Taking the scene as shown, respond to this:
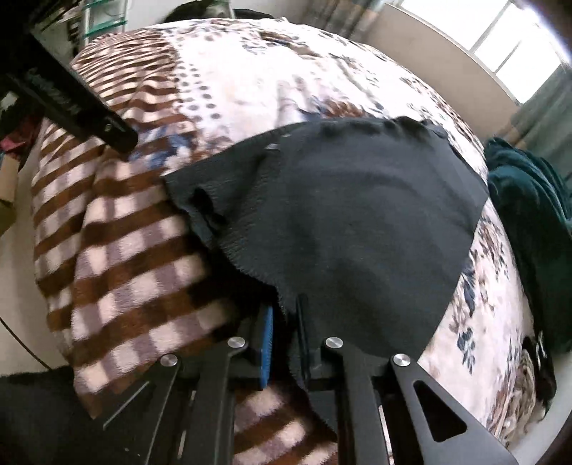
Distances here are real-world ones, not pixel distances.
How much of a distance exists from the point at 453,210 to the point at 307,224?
0.248 metres

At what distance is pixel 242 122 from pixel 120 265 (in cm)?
16.4

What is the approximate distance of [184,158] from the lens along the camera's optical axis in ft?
0.503

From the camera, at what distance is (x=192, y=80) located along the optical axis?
0.646ft

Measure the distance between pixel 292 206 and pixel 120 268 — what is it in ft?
0.413

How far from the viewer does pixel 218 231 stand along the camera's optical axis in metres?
0.132

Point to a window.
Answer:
(507, 46)

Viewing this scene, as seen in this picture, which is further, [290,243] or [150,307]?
[290,243]

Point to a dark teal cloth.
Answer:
[529, 214]

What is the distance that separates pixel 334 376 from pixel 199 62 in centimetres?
36.7

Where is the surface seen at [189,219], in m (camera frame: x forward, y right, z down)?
(0.137, -0.062, -0.015)

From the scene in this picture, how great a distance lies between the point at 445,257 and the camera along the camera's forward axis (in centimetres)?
20.4

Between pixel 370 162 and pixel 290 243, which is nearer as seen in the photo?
pixel 290 243

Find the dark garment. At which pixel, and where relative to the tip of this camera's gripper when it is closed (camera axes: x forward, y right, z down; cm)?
[339,214], offset (4.3, 4.4, -5.8)

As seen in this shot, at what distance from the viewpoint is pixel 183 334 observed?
108 millimetres

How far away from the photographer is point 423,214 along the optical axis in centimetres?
21.7

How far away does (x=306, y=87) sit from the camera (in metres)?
0.265

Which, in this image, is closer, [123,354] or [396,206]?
[123,354]

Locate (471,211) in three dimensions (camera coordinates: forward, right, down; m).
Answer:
(0.250, 0.296, -0.048)

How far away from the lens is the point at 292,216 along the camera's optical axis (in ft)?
0.507
